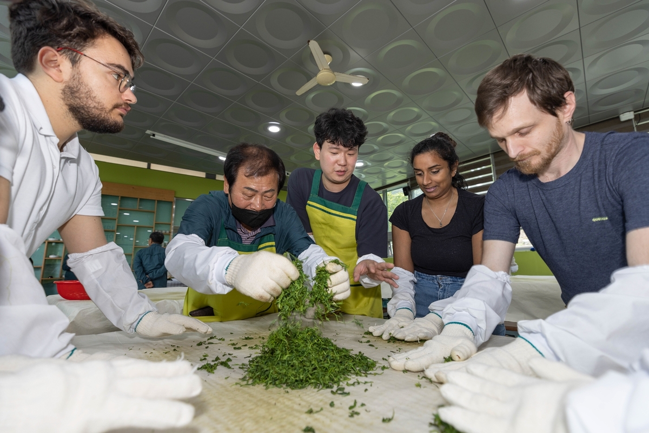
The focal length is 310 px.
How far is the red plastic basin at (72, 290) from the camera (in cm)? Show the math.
Endpoints: (53, 281), (90, 298)
Real size ≈ 35.7 cm
Size in the image = √((90 - 53)² + (298 - 281)²) = 41 px
Depth = focal length · real size / size in the image = 310 · 35.7 / 41 = 269.9 cm
